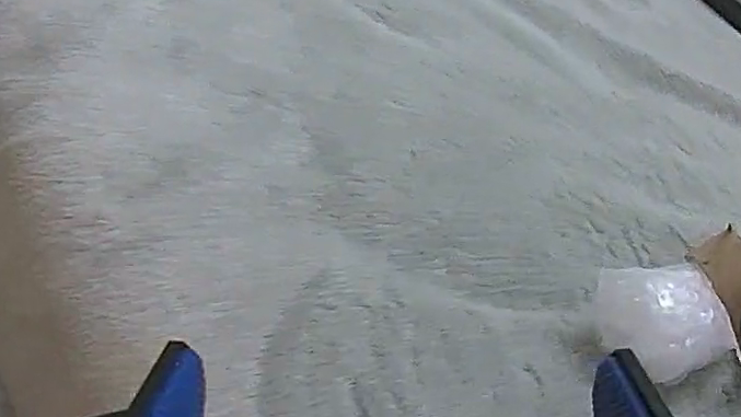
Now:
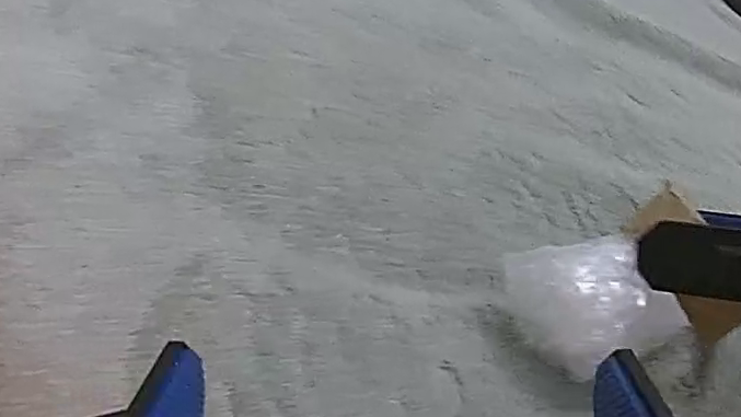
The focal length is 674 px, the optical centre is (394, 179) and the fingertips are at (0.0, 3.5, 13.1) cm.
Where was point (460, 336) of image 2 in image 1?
[539, 345]
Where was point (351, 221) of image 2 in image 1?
[449, 248]
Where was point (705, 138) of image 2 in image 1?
out of view
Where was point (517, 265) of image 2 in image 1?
[608, 281]
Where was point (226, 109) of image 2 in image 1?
[337, 149]
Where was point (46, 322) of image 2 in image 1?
[187, 326]
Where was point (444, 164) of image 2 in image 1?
[525, 203]
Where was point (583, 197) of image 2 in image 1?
[639, 234]
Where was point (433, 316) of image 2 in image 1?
[517, 329]
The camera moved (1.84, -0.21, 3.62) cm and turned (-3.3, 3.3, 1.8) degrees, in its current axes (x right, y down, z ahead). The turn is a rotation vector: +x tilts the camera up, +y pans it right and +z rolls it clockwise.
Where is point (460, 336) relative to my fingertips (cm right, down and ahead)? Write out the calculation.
Match in image 1: (539, 345)
Lens distortion: too large to triangulate
Depth by eye ≈ 17.6 cm
Right of the camera = (x - centre x) · depth / focal length = (460 - 394) · 17.6 / 674 = 1.7 cm
Down from the camera = (y - centre y) · depth / focal length = (336 - 179) · 17.6 / 674 = 4.1 cm
Offset = (right, down, depth) - fingertips = (1.7, 4.1, 17.6) - (0.0, 3.5, 13.1) = (1.7, 0.6, 4.5) cm
Would closing now pinch that exact spot? no
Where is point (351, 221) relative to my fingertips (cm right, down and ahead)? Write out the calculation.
Match in image 1: (449, 248)
Lens distortion: small
Without the rotation = (449, 248) rotated by (3.3, -3.3, -1.8) degrees = (411, 208)
Shift in x = 411 - 351 = 60 px
Pixels from centre = 411 - 394 = 17 px
Depth = (focal length · move right - pixels from centre · move ahead) / shift = (674 · 1.84 - 17 · 3.62) / 60 = (1240.16 - 61.54) / 60 = 1178.62 / 60 = 19.6 cm
Right of the camera = (x - centre x) · depth / focal length = (351 - 394) · 19.6 / 674 = -1.3 cm
Down from the camera = (y - centre y) · depth / focal length = (221 - 179) · 19.6 / 674 = 1.2 cm
Offset = (right, down, depth) - fingertips = (-1.3, 1.2, 19.6) - (0.0, 3.5, 13.1) = (-1.3, -2.3, 6.5) cm
Would closing now pinch that exact spot? no
